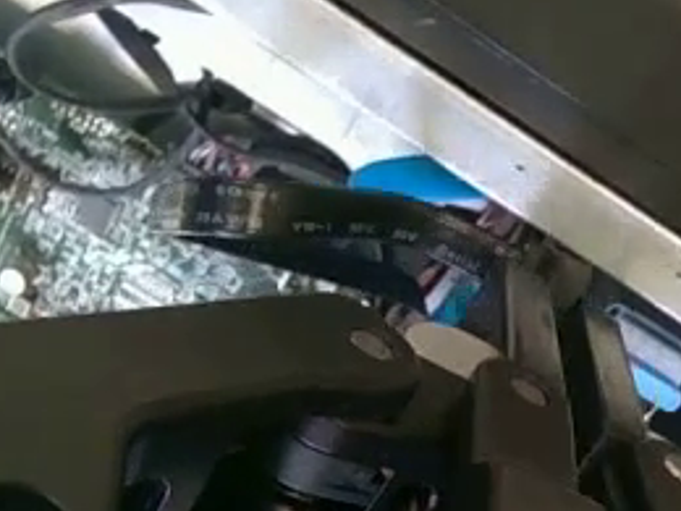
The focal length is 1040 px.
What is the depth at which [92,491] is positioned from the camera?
76mm

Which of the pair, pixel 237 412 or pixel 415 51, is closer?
pixel 237 412

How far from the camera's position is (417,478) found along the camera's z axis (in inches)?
4.26

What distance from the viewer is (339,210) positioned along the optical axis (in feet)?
0.51

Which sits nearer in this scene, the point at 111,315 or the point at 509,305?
the point at 111,315

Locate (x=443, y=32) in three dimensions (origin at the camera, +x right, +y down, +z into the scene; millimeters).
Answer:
(14, -30, 143)

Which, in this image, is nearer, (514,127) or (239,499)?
(239,499)

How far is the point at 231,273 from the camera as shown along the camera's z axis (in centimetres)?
33.9

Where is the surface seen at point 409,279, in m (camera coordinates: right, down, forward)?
(0.011, 0.004, 0.162)

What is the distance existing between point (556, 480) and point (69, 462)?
0.05 meters

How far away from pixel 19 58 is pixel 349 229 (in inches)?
8.10

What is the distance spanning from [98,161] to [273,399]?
251mm

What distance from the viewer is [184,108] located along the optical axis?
1.027 ft

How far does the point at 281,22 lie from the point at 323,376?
64mm

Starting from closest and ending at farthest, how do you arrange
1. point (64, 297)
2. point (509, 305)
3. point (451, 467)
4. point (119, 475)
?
1. point (119, 475)
2. point (451, 467)
3. point (509, 305)
4. point (64, 297)

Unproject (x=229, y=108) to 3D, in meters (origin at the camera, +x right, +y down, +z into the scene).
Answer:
(-0.031, -0.042, 0.315)

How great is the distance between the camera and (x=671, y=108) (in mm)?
138

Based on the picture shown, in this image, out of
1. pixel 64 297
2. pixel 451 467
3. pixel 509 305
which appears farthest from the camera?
pixel 64 297

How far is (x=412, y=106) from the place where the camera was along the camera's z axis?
0.15 m

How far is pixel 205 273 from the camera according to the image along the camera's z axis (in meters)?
0.34

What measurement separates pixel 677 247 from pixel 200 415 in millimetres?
83

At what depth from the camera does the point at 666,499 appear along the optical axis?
0.354 feet

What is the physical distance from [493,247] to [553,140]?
1.9 centimetres
